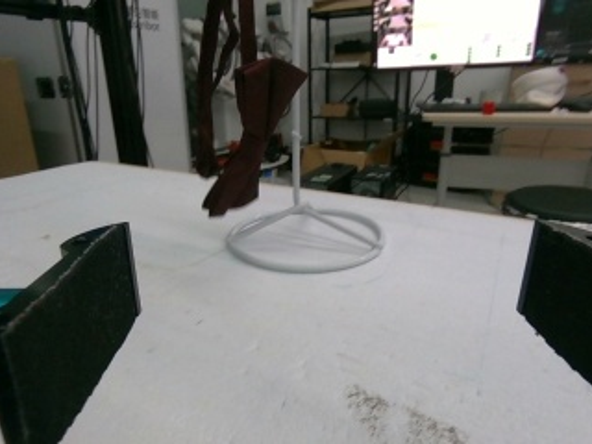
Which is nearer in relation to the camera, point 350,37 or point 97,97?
point 97,97

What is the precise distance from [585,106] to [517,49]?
336mm

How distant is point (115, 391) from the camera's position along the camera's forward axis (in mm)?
183

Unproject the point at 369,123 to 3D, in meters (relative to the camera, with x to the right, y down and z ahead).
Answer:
(0.585, -0.794, 3.242)

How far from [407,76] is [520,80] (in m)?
1.607

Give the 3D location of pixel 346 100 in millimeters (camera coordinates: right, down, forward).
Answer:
(427, -1020, 3395)

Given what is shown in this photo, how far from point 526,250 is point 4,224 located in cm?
49.0

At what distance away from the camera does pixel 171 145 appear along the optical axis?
2.579 metres

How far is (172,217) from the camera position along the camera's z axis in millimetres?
418

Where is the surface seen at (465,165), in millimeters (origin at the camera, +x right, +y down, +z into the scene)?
(728, -243, 1749)

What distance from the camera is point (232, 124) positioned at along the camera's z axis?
10.447ft

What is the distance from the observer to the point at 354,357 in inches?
8.09

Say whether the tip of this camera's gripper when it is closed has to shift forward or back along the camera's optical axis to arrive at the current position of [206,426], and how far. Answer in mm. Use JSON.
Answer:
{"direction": "forward", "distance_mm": 52}

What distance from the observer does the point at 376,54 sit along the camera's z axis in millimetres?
1694

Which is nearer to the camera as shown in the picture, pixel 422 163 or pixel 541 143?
pixel 541 143

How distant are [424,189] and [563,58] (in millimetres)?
1074

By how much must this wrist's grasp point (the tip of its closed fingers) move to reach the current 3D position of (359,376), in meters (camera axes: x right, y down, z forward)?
(0.025, 0.066, 0.080)

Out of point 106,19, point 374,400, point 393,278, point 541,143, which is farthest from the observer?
point 541,143

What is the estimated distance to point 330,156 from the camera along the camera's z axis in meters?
2.748

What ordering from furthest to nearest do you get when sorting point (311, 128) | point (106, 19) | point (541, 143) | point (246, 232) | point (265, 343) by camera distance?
point (311, 128)
point (541, 143)
point (106, 19)
point (246, 232)
point (265, 343)

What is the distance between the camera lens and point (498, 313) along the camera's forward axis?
0.242m

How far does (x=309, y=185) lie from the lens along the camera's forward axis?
1.694 meters

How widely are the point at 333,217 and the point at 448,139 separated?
1.483 meters

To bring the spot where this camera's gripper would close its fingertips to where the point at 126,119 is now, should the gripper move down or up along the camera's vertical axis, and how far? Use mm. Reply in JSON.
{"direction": "up", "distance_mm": 378}

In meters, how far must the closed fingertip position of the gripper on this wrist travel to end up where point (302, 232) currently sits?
0.257

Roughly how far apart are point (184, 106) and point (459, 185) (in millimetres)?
1787

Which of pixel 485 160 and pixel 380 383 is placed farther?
pixel 485 160
